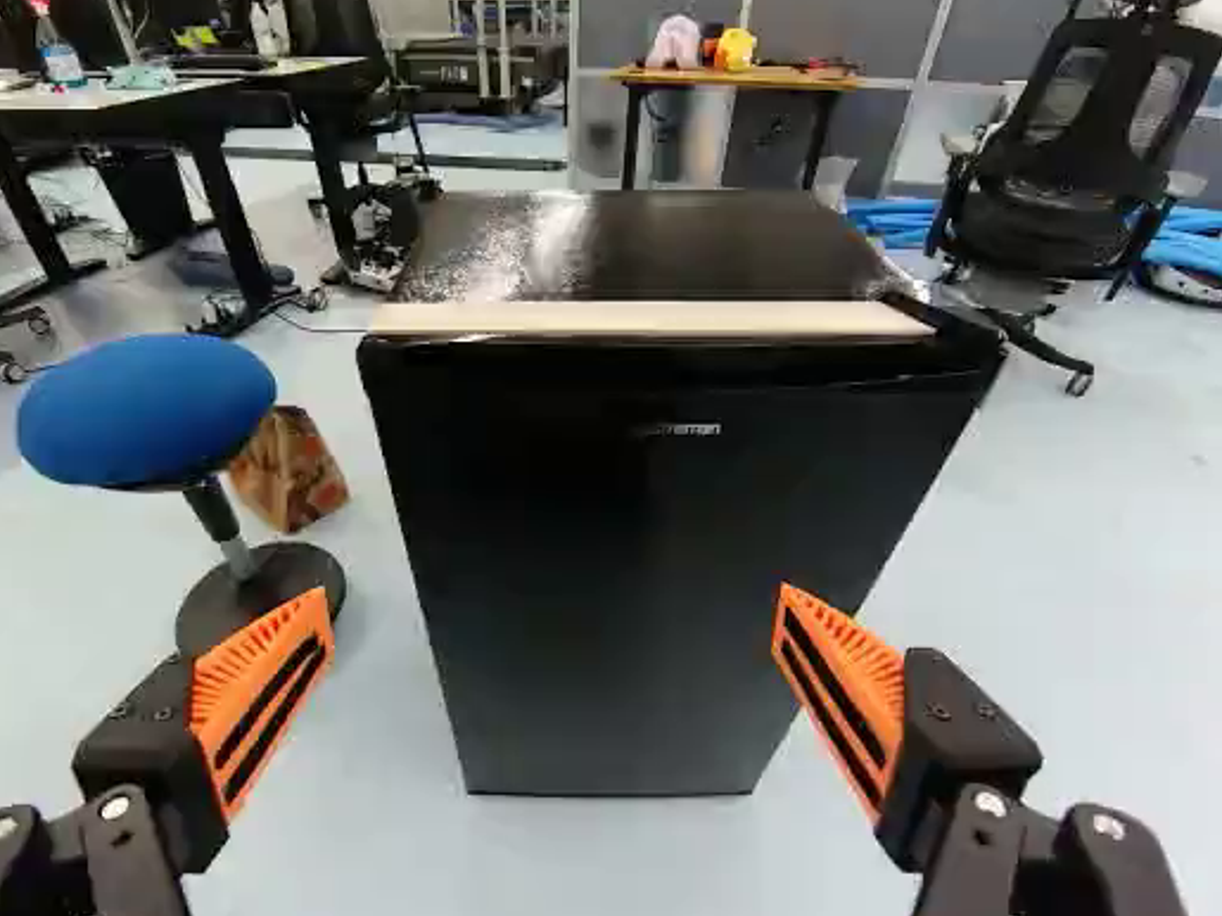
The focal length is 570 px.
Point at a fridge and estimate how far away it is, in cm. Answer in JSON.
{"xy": [656, 528], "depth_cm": 50.1}
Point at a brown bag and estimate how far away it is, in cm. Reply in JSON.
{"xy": [285, 468], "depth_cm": 124.9}
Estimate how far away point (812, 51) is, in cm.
256.3
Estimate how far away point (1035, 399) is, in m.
1.748
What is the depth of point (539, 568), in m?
0.539
